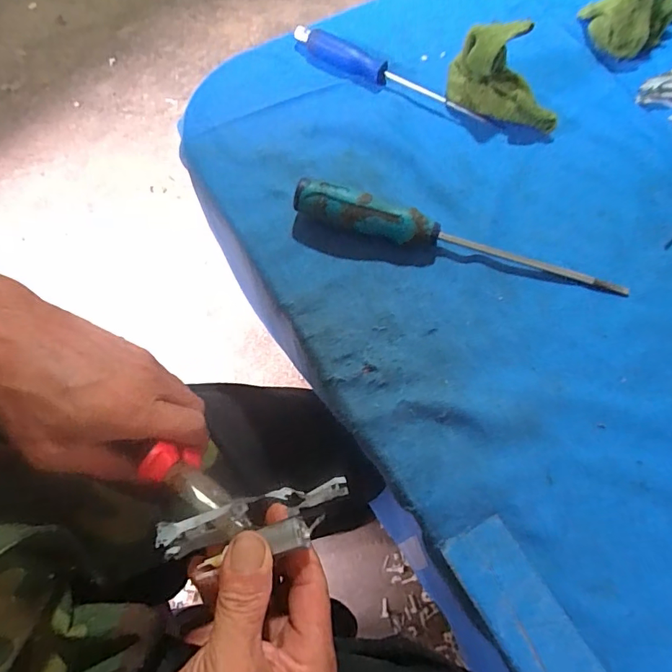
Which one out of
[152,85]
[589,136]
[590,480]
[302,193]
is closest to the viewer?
[590,480]

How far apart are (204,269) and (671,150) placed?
0.88m

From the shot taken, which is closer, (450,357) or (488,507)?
(488,507)

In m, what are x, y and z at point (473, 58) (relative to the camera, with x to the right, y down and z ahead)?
(0.110, -0.223, 0.377)

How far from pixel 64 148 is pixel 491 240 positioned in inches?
48.03

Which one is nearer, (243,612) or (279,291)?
(243,612)

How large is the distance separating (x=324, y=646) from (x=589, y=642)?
0.487 feet

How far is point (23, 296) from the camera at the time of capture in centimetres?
28.1

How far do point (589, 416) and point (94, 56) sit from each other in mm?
1519

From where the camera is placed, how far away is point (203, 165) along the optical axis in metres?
0.39

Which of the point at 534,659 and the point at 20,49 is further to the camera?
the point at 20,49

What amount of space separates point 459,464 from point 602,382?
0.12 meters

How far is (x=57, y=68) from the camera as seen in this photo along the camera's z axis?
129.4 centimetres

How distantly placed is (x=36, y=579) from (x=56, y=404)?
0.387ft

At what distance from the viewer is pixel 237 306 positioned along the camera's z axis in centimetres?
102.9

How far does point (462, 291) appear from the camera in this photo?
34.5 cm

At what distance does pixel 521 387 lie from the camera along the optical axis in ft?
1.04

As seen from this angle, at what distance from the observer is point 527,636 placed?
0.26m

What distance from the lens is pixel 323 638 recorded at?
248 millimetres

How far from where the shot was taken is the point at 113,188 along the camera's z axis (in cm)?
115.4

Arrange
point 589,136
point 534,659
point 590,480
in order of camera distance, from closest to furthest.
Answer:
point 534,659
point 590,480
point 589,136

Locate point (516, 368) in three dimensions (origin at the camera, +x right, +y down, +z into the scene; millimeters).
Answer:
(124, 22, 322)

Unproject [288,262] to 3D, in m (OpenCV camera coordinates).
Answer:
(-0.035, -0.055, 0.349)
